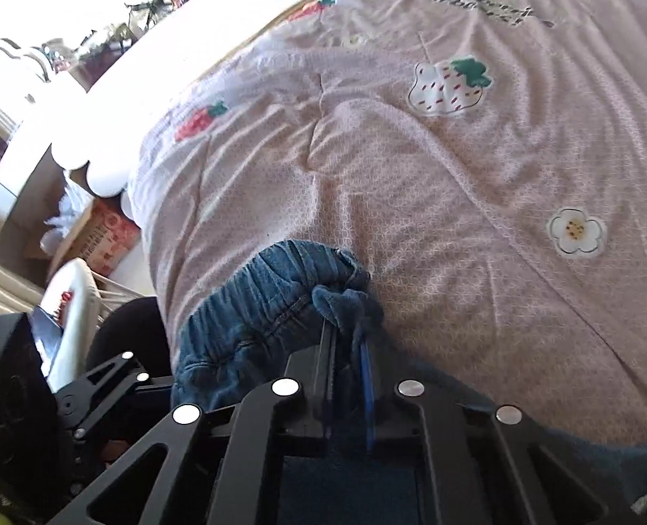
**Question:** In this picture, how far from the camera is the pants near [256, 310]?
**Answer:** 14.1 cm

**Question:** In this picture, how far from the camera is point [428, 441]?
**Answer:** 5.8 cm

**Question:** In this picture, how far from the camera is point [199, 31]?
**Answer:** 87.6 cm

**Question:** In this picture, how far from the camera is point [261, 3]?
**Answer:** 89.9 cm

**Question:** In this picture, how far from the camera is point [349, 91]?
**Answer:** 25.1 cm

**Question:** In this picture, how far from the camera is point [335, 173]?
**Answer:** 21.4 cm

